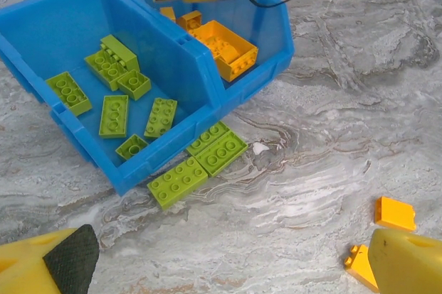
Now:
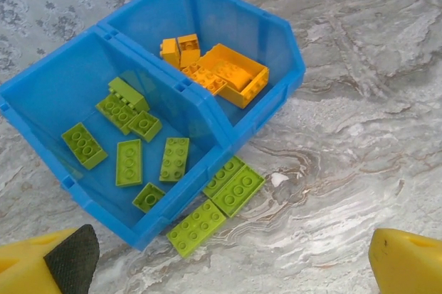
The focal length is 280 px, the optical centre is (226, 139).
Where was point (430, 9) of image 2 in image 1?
[402, 25]
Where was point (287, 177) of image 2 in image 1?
[267, 148]
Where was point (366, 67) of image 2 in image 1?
[345, 63]
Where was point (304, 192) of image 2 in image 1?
[283, 162]
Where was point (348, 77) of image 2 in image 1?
[329, 70]
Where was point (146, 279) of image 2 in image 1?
[121, 227]
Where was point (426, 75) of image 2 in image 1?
[395, 78]
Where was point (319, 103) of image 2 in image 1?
[301, 88]
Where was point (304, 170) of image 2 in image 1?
[283, 143]
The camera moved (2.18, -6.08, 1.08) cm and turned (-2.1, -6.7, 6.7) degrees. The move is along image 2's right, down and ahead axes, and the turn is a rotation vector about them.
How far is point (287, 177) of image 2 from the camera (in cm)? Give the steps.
Match in image 1: (267, 148)
Lens distortion: small
Without the rotation = (267, 148) rotated by (2.1, 6.7, -6.7) degrees = (301, 131)
Disparity in y = 131 - 177 = -46 px
Pixels from centre = 131 - 139 = -8 px
Depth = (focal length · move down - pixels from centre · move ahead) / disparity = (280 · (-6.08) - (-8) · 1.08) / (-46) = (-1702.4 - (-8.64)) / (-46) = -1693.76 / (-46) = 36.8 cm
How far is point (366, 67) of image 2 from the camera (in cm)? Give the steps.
Match in image 1: (345, 63)
Lens distortion: small
Without the rotation = (345, 63) rotated by (2.1, 6.7, -6.7) degrees = (376, 31)
Disparity in y = 31 - 67 = -36 px
Pixels from centre = 31 - 139 = -108 px
Depth = (focal length · move down - pixels from centre · move ahead) / disparity = (280 · (-6.08) - (-108) · 1.08) / (-36) = (-1702.4 - (-116.64)) / (-36) = -1585.76 / (-36) = 44.0 cm
